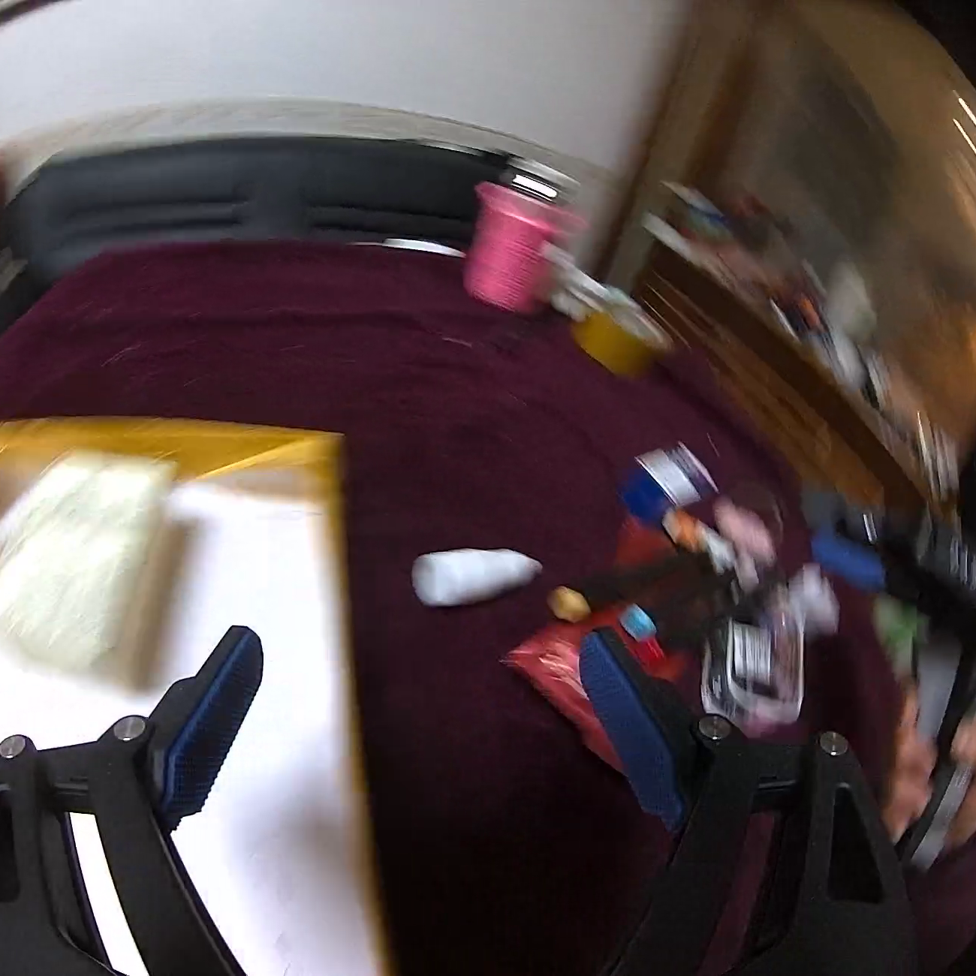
Pick the nearer of the maroon cloth and the pale packet.
[A] the pale packet
[B] the maroon cloth
=> [A]
is the small white bottle over 6cm wide
[A] No
[B] Yes
=> [A]
what depth is the small white bottle at
[A] 32.3cm
[B] 64.8cm
[C] 45.7cm
[D] 22.8cm
=> [D]
